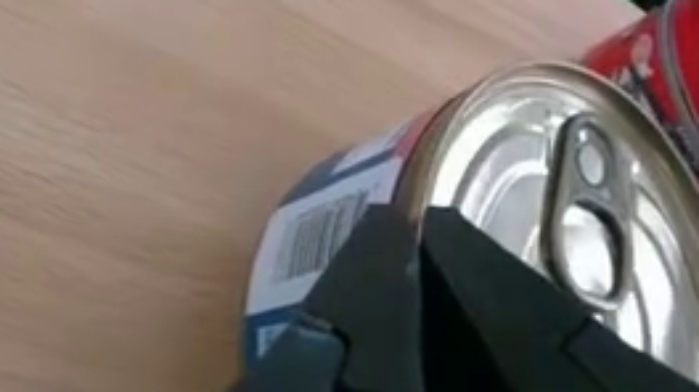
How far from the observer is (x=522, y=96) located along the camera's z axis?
0.14 metres

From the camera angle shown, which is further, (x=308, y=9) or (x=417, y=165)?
(x=308, y=9)

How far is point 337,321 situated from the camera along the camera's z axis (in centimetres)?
7.5

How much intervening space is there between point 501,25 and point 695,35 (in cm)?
5.3

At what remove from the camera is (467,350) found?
7.9cm

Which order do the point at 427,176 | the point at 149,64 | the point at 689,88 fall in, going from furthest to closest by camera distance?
the point at 689,88, the point at 149,64, the point at 427,176

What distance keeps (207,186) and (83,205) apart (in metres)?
0.03

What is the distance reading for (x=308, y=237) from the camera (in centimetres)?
13.7

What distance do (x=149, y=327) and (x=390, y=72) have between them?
0.09 m

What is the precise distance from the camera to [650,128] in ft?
0.50

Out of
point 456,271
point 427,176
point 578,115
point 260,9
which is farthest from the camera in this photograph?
point 260,9

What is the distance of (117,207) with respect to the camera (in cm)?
15.4

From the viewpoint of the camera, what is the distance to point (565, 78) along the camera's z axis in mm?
142

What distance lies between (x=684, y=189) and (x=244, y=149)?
0.275 ft

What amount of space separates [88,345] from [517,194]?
0.07m

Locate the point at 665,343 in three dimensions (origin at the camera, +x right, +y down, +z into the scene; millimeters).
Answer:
(50, 23, 142)

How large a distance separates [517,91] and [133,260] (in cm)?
7.2

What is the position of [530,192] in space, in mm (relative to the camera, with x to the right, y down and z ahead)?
(28, -1, 133)

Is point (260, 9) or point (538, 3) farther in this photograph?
point (538, 3)

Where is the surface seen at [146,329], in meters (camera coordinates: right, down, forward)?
(-0.035, 0.023, 0.149)

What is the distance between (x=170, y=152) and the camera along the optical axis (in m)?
0.17

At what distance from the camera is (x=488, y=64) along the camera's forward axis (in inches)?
9.44

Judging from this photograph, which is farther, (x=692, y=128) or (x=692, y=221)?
(x=692, y=128)
